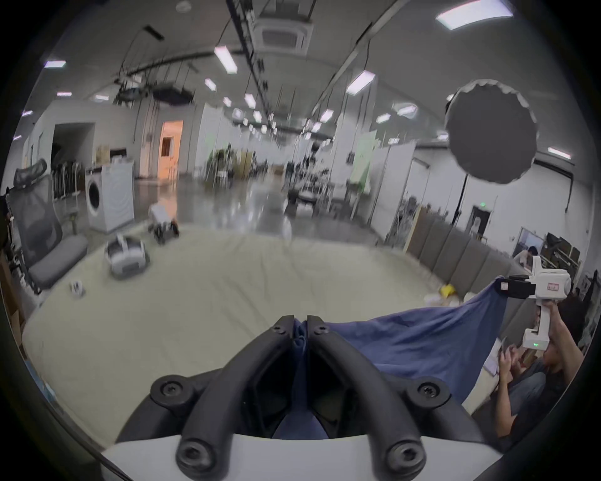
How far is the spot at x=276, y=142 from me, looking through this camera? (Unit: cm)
651.3

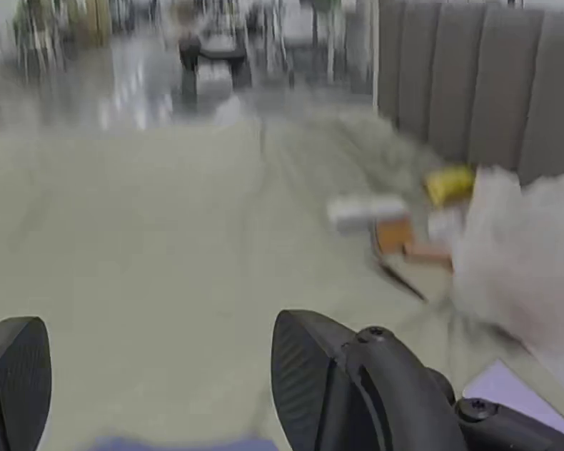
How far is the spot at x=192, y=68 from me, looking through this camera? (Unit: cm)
380.9

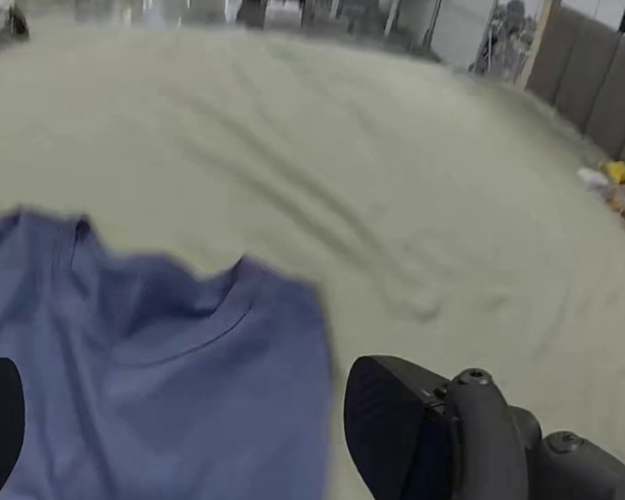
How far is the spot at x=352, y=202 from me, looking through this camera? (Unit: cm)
45.3

